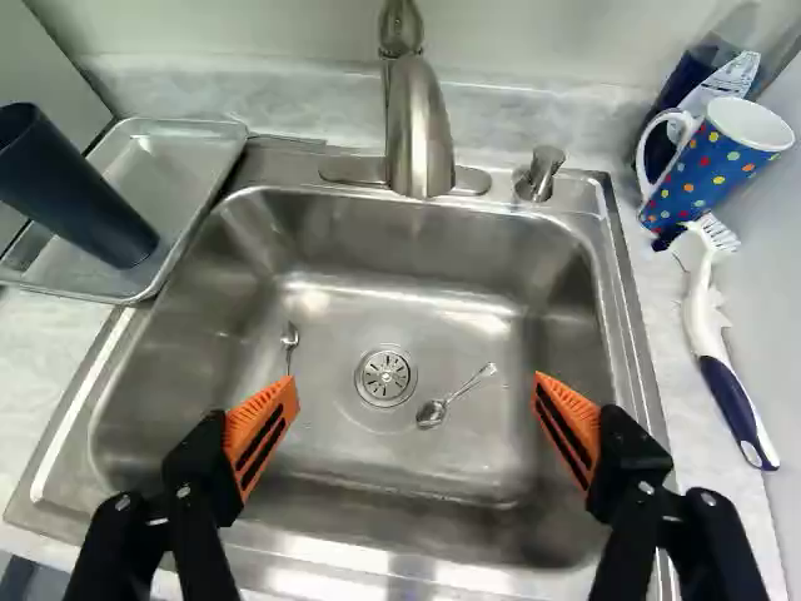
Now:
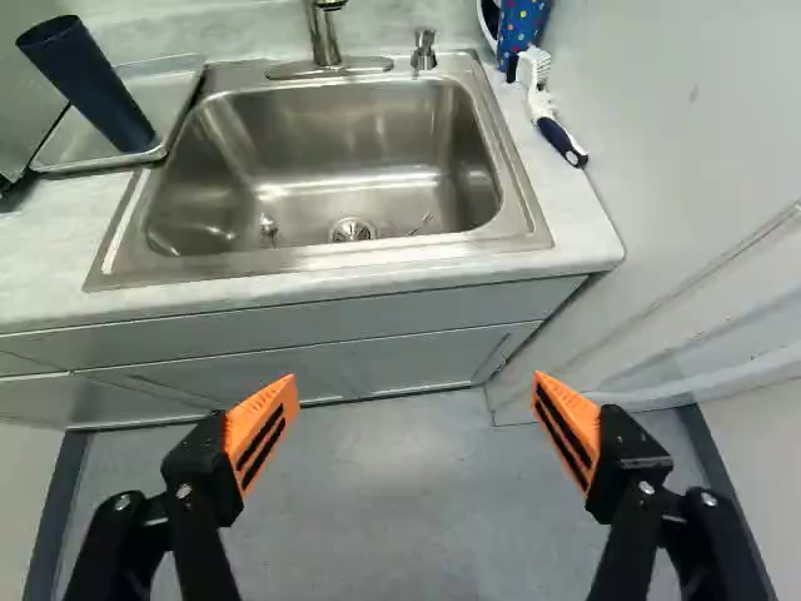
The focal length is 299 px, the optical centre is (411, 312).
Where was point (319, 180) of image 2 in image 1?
[363, 288]
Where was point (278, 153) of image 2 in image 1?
[319, 254]
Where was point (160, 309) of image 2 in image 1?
hidden
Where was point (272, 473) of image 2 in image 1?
hidden
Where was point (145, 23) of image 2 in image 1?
[181, 74]
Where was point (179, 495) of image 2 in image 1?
on the gripper
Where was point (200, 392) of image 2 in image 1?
hidden
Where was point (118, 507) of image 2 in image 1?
on the gripper
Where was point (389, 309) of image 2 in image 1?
hidden
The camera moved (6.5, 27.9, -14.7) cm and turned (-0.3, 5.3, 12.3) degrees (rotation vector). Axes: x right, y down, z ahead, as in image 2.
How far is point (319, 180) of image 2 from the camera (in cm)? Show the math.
Match in image 1: (363, 288)
Lens distortion: small
Corrected for the turn = (363, 288) rotated by (0.3, -5.3, -12.3) degrees = (330, 300)
Disparity in y = 300 − 180 = 120 px
Pixels from centre = 300 − 312 = -12 px
Depth = (focal length × move down − pixels from centre × move ahead) ÷ disparity = (299 × 27.9 − (-12) × (-14.7)) ÷ 120 = (8342.1 − 176.4) ÷ 120 = 8165.7 ÷ 120 = 68.0 cm
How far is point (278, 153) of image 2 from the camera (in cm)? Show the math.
Match in image 1: (319, 254)
Lens distortion: small
Corrected for the turn = (319, 254) rotated by (0.3, -5.3, -12.3) degrees = (277, 275)
Disparity in y = 275 − 153 = 122 px
Pixels from centre = 275 − 312 = -37 px
Depth = (focal length × move down − pixels from centre × move ahead) ÷ disparity = (299 × 27.9 − (-37) × (-14.7)) ÷ 122 = (8342.1 − 543.9) ÷ 122 = 7798.2 ÷ 122 = 63.9 cm
